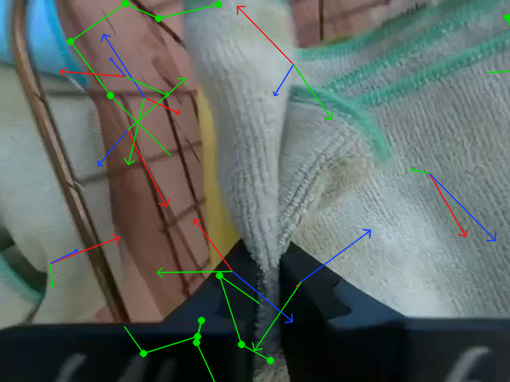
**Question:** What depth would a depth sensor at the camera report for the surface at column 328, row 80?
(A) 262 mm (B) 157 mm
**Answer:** B

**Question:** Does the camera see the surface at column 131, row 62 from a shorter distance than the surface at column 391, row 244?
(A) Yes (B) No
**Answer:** B

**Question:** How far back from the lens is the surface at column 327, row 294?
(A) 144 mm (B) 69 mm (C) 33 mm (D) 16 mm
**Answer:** B

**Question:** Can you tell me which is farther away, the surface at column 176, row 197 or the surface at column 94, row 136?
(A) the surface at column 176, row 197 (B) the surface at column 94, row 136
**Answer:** A

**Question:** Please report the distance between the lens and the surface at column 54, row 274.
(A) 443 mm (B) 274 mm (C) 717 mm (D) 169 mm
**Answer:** D

